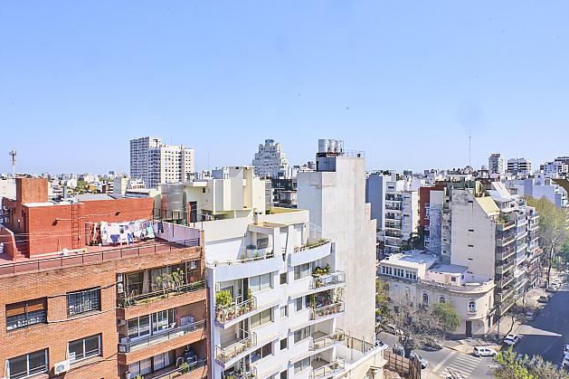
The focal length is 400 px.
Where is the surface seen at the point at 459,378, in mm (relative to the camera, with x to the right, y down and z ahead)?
(16839, 18150, 38257)

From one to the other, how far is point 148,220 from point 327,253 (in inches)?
464

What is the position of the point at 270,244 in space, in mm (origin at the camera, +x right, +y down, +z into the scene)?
(-916, 3502, 25082)

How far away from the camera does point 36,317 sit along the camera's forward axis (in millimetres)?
15220

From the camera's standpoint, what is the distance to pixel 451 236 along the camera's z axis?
56062 mm

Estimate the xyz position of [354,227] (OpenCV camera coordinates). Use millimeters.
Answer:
(5758, 3152, 32725)

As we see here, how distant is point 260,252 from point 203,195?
5967 mm

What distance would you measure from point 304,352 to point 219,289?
825 centimetres

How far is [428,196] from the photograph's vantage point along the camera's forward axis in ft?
208

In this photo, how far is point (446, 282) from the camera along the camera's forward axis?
5109 cm

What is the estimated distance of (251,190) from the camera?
86.6 ft

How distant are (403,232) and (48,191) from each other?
2447 inches

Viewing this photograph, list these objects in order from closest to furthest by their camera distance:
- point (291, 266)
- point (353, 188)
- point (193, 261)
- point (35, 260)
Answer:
1. point (35, 260)
2. point (193, 261)
3. point (291, 266)
4. point (353, 188)

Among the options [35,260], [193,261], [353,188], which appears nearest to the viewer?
[35,260]

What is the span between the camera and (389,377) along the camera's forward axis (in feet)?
119

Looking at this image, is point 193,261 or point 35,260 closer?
point 35,260

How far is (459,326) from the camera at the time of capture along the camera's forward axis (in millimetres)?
49242

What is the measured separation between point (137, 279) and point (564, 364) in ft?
143

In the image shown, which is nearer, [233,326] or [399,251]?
[233,326]

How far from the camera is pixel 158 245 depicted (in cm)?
2078

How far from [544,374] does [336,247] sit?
20.9 m

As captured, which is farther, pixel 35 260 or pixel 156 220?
pixel 156 220

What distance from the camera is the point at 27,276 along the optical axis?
14.8 meters
